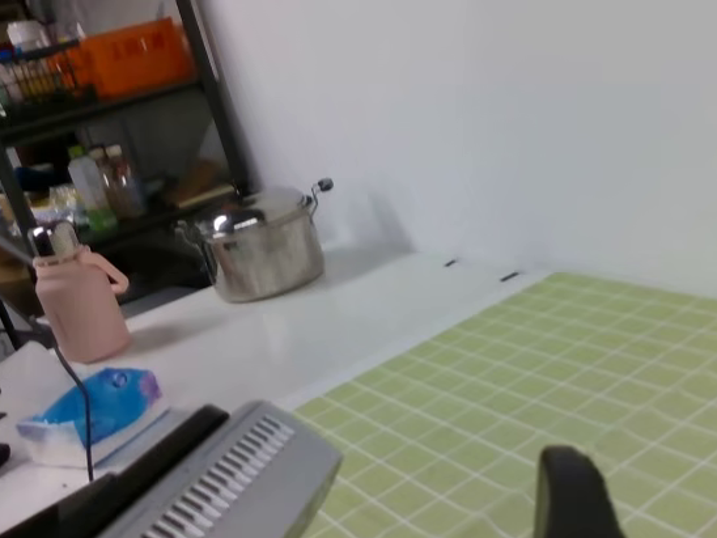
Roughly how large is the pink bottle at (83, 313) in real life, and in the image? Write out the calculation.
True size ≈ 19.5 cm
Edges: (76, 237), (89, 362)
Size in pixels = √((89 - 76)² + (362 - 237)²) = 126 px
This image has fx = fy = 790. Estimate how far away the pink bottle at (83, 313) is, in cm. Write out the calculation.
Depth = focal length × true size / size in pixels = 790 × 19.5 / 126 = 122.3 cm
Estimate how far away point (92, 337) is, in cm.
123.0
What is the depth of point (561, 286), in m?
1.04
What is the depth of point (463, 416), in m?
0.77
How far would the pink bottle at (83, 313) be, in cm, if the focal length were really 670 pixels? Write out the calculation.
Depth = focal length × true size / size in pixels = 670 × 19.5 / 126 = 103.7 cm
